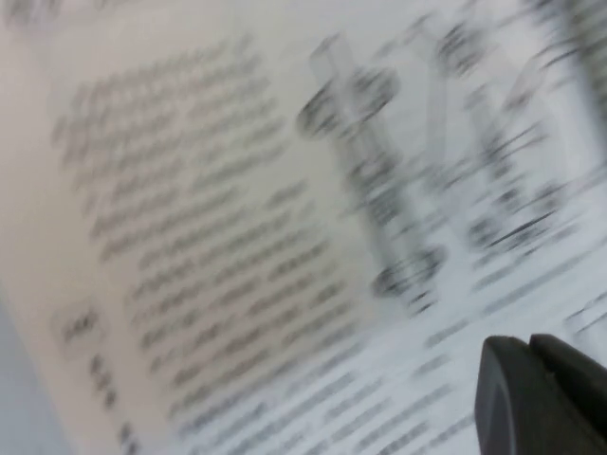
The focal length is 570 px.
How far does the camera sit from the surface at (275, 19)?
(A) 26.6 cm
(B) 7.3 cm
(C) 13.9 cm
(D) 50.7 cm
(C) 13.9 cm

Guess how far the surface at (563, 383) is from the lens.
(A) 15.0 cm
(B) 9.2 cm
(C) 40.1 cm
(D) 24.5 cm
(B) 9.2 cm

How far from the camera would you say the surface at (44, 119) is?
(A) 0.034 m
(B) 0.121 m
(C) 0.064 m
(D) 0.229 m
(B) 0.121 m

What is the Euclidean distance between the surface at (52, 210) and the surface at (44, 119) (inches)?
0.8 in.

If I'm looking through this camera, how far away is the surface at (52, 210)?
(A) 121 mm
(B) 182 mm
(A) 121 mm

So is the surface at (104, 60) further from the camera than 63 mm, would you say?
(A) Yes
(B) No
(A) Yes

